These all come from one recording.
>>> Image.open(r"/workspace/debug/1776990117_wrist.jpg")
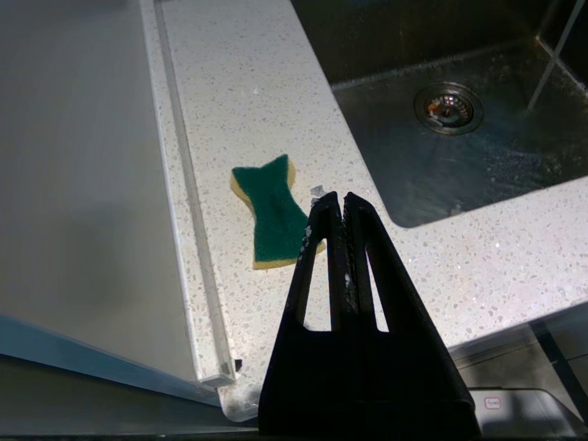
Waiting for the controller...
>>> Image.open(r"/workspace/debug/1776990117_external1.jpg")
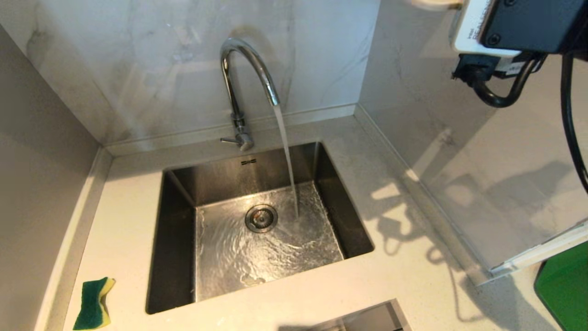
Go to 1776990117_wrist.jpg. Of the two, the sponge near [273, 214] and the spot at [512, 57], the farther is the spot at [512, 57].
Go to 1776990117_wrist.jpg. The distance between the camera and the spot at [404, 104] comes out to 71 cm.
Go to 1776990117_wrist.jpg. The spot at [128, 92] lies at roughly 33 cm from the camera.
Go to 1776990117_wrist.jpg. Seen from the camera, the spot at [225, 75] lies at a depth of 48 cm.
